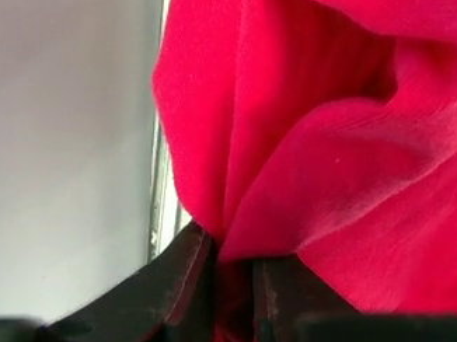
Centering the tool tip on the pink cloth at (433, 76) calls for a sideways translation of forty-two millimetres right.
